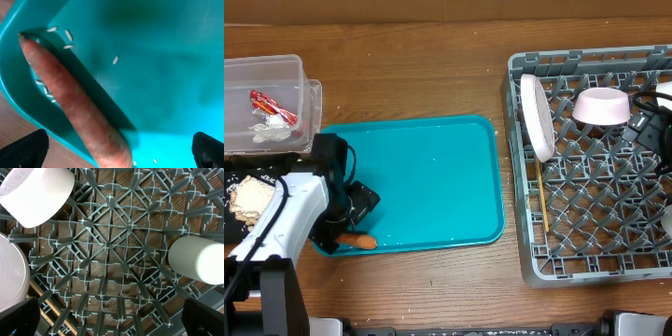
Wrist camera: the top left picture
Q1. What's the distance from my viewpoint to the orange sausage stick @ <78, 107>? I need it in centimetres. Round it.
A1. about 10 cm

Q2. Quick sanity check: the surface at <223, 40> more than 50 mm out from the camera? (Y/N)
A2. Y

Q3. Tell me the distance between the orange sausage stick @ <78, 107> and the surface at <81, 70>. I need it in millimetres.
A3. about 26 mm

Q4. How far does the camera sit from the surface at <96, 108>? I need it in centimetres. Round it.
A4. about 11 cm

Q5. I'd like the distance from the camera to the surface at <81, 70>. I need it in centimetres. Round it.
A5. about 11 cm

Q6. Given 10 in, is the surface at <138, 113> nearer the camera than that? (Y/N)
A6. Y

